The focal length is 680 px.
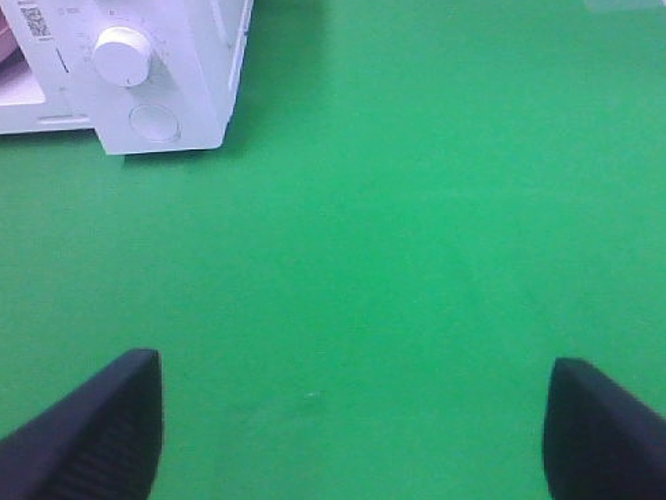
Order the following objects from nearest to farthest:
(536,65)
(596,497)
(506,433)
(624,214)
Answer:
1. (596,497)
2. (506,433)
3. (624,214)
4. (536,65)

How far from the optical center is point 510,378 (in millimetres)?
382

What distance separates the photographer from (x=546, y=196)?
1.539 ft

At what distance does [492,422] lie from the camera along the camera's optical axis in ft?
1.203

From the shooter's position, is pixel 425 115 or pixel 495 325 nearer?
pixel 495 325

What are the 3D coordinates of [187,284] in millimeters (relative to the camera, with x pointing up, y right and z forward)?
(-22, -96, 458)

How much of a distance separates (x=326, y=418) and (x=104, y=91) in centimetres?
27.6

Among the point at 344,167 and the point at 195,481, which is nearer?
the point at 195,481

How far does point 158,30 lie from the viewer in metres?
0.448

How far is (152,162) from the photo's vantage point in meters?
0.547

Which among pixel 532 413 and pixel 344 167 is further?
pixel 344 167

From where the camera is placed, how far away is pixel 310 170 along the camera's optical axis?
1.694 feet

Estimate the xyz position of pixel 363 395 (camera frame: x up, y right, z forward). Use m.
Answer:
(-0.081, 0.017, 0.387)

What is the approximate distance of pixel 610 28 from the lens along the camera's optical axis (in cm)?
59.1

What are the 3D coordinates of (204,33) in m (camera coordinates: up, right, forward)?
(0.152, -0.089, 0.479)

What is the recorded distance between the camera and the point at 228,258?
0.469m

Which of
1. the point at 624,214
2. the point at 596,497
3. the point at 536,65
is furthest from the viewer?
the point at 536,65

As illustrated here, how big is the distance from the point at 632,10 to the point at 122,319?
1.658ft

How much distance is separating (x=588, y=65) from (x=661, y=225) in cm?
18.2

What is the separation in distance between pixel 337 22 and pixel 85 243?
12.47 inches

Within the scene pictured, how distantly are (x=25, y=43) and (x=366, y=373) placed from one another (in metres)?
0.306

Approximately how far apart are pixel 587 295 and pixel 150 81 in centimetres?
32.1

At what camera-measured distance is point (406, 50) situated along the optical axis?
0.604m
